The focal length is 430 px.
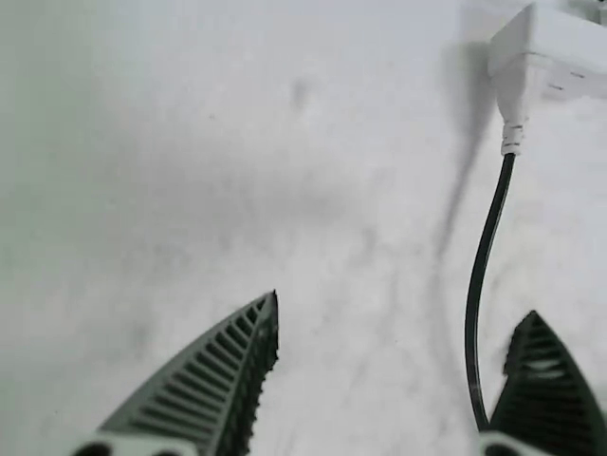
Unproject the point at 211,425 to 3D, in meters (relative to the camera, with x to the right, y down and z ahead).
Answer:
(-0.018, 0.037, 0.082)

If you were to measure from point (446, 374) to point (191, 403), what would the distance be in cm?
12.5

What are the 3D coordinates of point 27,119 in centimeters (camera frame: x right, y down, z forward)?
(-10.9, -4.3, 16.9)

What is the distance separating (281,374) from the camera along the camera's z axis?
0.169m

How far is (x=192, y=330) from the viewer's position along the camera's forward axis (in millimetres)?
167

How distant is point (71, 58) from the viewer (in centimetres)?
17.5

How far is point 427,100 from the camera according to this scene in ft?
0.626

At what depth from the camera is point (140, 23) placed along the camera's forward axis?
0.590 ft

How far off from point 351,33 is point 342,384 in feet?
0.491

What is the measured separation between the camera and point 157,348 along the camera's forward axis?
0.540 feet

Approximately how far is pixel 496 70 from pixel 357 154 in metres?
0.070

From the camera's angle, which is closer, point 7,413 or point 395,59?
point 7,413

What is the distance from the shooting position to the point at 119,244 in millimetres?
168

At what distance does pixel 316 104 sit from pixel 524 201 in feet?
0.332

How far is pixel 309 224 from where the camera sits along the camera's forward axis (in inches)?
6.99

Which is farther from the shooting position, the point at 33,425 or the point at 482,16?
the point at 482,16

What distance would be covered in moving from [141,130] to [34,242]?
59 mm

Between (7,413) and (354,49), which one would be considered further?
(354,49)

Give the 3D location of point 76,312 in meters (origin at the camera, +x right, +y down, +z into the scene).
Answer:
(-0.086, 0.031, 0.163)

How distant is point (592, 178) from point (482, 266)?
0.248ft

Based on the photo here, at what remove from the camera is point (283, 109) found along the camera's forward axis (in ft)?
0.598
